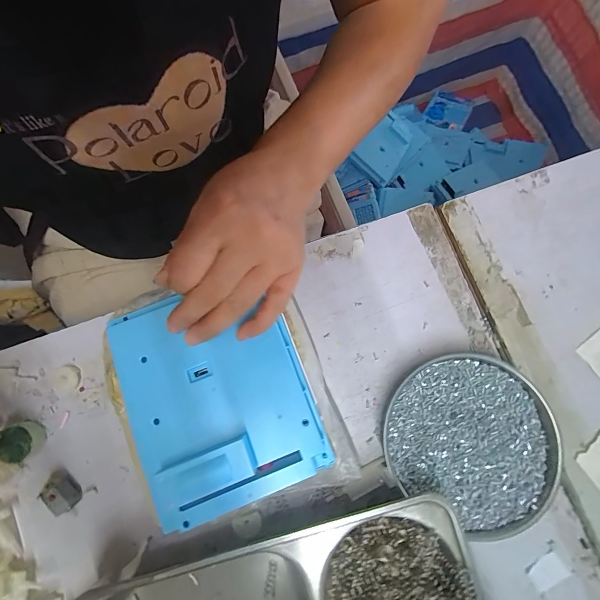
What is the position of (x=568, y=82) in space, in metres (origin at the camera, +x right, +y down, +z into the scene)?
(0.741, -0.598, 0.884)

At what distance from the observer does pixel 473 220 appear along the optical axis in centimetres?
30.2

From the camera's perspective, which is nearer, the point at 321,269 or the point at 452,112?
the point at 321,269

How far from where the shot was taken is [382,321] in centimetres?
29.3

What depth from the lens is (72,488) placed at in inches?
10.32

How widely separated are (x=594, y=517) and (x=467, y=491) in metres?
0.107

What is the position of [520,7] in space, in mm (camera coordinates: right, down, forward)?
(631, -834, 921)

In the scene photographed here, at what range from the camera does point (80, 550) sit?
257mm

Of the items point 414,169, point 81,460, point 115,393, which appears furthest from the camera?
point 414,169

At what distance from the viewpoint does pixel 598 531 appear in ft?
0.828

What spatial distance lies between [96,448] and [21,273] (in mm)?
379

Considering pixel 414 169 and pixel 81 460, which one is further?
pixel 414 169

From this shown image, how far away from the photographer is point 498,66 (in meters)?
1.055

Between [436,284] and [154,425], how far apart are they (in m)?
0.266

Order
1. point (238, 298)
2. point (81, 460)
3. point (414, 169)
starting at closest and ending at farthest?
1. point (238, 298)
2. point (81, 460)
3. point (414, 169)

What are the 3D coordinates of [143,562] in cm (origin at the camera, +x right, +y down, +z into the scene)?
(-12.5, 20.9, 24.6)

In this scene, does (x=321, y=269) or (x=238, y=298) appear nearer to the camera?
(x=238, y=298)

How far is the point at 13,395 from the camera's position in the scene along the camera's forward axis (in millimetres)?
281

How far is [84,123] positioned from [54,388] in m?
0.237

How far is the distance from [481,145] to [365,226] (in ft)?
2.985

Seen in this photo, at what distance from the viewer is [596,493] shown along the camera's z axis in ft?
0.839

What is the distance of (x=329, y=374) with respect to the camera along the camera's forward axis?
0.283 meters

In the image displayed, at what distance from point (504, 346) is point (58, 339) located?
0.406 meters
